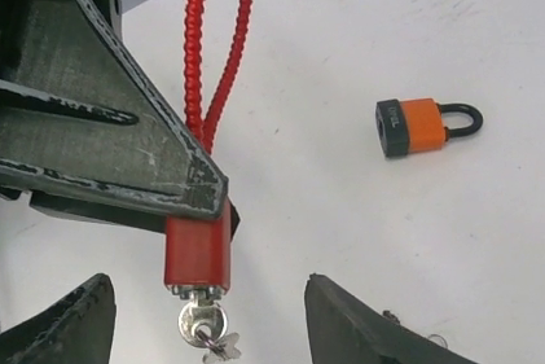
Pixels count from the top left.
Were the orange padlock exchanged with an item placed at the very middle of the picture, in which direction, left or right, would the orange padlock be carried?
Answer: left
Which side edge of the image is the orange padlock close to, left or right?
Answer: right
